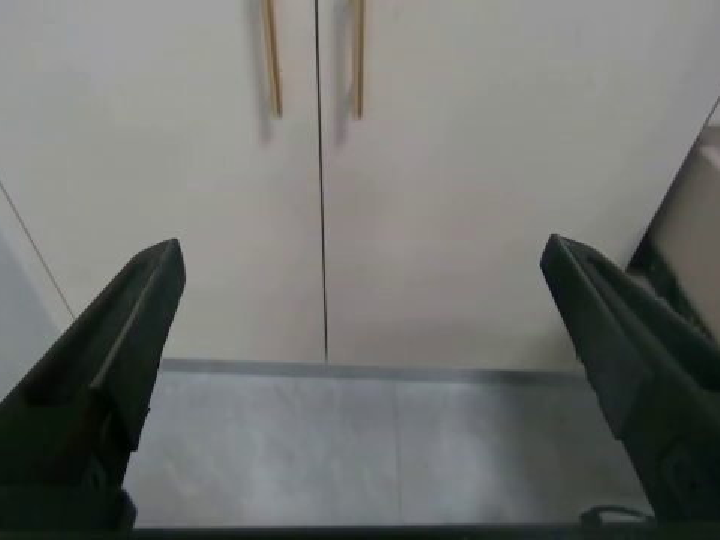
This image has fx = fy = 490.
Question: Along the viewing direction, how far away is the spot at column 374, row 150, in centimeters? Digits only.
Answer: 57.1

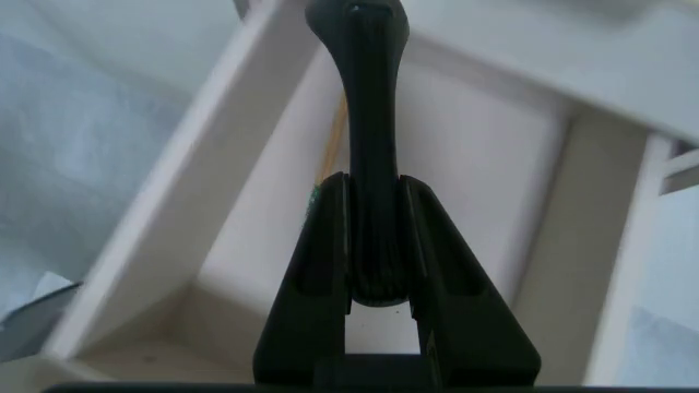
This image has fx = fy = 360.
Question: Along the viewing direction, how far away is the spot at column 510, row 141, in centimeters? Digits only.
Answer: 44.5

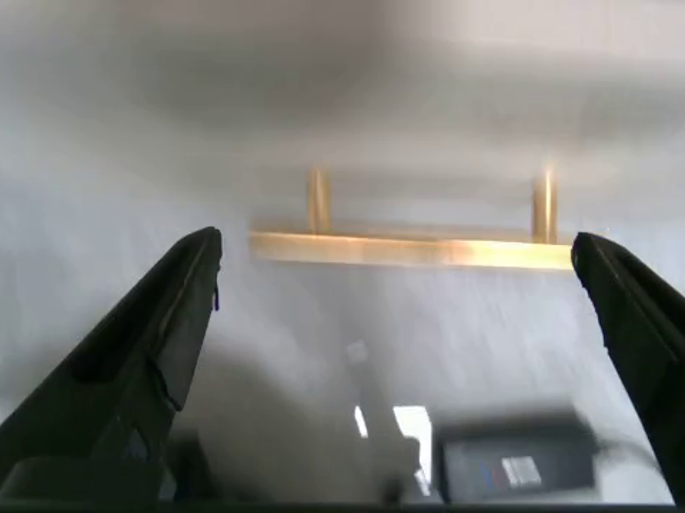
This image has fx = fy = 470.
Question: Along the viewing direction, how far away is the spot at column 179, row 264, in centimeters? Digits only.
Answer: 10.6

